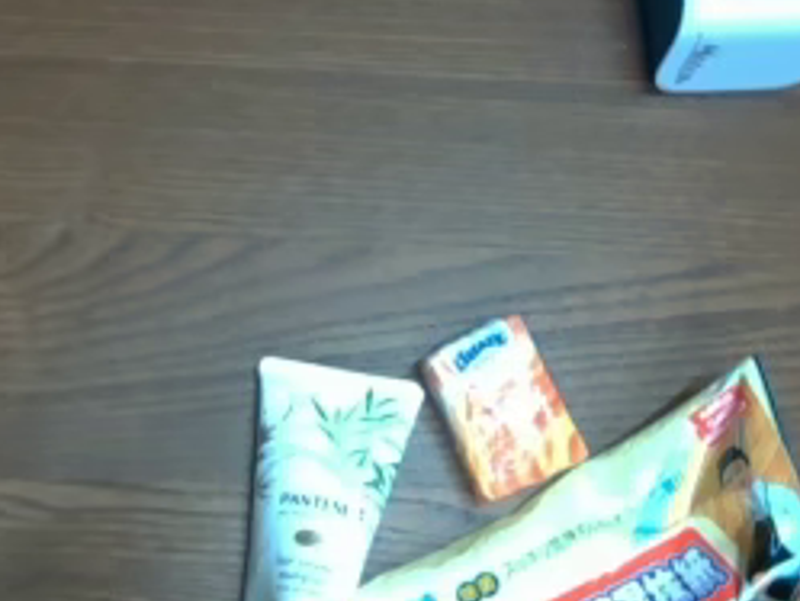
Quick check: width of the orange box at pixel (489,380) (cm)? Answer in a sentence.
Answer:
To grasp the orange box at pixel (489,380), the gripper must open about 5.3 centimeters.
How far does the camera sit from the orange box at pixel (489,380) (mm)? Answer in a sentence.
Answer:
The distance from the camera to the orange box at pixel (489,380) is 483 millimeters.
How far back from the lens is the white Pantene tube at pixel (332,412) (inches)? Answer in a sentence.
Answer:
Along the camera's viewing axis, the white Pantene tube at pixel (332,412) is 18.9 inches out.
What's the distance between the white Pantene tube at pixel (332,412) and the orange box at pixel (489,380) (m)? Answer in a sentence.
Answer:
Going straight from the white Pantene tube at pixel (332,412) to the orange box at pixel (489,380) covers 0.074 meters.
